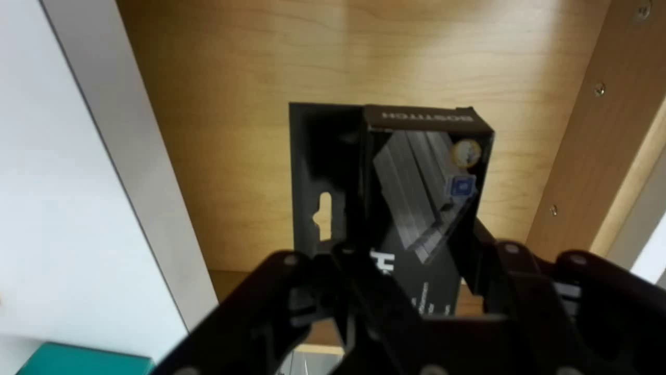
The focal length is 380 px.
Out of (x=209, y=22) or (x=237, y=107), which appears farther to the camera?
(x=237, y=107)

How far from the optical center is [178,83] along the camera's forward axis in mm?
296

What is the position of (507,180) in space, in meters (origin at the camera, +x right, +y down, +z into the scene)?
(0.147, -0.008, 0.328)

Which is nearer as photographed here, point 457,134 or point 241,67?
point 457,134

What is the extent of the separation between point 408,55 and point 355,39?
0.04m

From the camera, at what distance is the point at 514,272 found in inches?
4.18

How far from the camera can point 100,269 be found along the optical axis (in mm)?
201

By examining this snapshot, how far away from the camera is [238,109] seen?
0.30 metres

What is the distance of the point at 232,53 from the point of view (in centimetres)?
27.9

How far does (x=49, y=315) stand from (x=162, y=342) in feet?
0.22

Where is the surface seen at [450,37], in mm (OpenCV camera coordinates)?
(79, -105, 263)

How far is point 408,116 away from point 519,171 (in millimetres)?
233

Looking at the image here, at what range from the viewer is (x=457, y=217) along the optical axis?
13.5 centimetres

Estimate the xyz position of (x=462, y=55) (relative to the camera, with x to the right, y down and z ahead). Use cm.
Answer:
(8.9, -9.4, 26.9)

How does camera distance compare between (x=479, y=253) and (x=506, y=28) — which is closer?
(x=479, y=253)

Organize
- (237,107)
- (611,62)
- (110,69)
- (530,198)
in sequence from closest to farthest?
(110,69) → (611,62) → (237,107) → (530,198)

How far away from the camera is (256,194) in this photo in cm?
35.1

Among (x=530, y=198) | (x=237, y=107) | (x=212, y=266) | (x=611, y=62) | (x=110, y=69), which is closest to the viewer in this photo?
(x=110, y=69)

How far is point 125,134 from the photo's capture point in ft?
0.54

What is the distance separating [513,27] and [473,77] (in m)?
0.04

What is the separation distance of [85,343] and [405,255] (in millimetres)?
226

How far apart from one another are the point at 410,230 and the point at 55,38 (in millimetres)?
137

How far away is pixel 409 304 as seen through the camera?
9.2 centimetres
